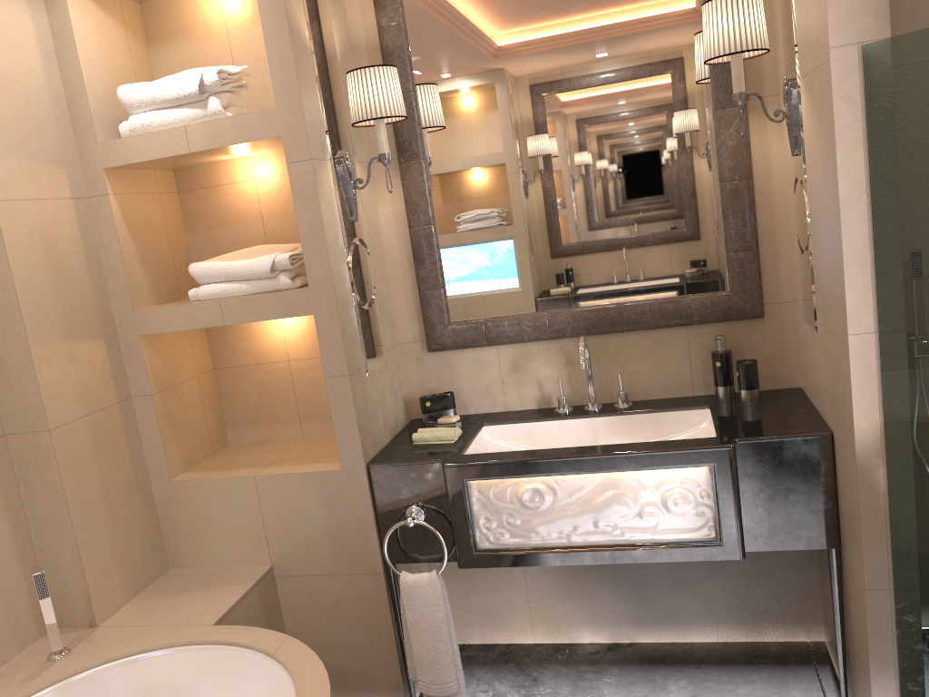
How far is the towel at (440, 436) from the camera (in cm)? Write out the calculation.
Edges: (412, 436), (461, 435)
Actual size ~ 16.0 cm
Size in the image = sqrt((461 - 412)**2 + (436 - 435)**2) = 49 px
Focal length ~ 800 px
Depth = focal length * actual size / size in the image = 800 * 16.0 / 49 = 261.2 cm
